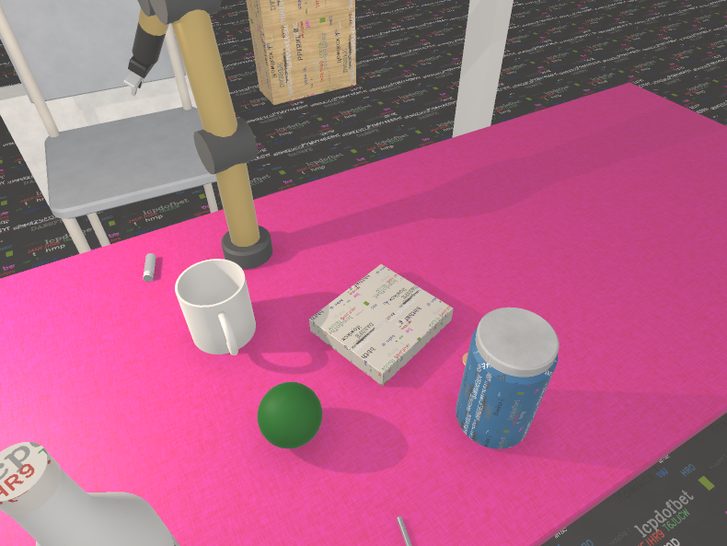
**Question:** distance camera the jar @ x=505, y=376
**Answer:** about 48.6 cm

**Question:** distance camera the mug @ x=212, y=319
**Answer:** about 62.6 cm

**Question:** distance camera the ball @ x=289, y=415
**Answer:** about 53.5 cm

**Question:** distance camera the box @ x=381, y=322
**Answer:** about 67.7 cm

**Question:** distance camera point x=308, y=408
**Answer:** about 54.5 cm

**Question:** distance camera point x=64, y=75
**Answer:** about 139.2 cm

